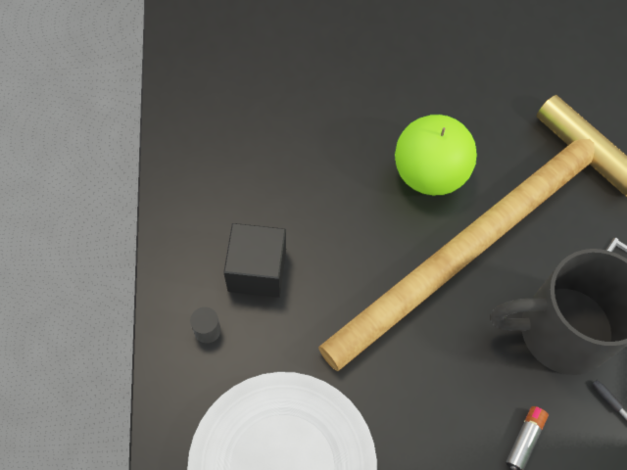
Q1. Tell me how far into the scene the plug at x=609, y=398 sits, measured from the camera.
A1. Depth: 61.3 cm.

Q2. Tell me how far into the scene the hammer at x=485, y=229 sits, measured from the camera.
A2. Depth: 65.4 cm.

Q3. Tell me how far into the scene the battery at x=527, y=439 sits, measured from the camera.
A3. Depth: 59.1 cm.

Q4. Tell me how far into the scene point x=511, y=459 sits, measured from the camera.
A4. Depth: 58.5 cm.

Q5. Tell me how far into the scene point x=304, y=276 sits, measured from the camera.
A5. Depth: 65.9 cm.

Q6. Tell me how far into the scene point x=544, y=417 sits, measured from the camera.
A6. Depth: 59.9 cm.

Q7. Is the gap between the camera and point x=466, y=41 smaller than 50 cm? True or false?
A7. False.

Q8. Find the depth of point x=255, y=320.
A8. Its depth is about 64.1 cm.

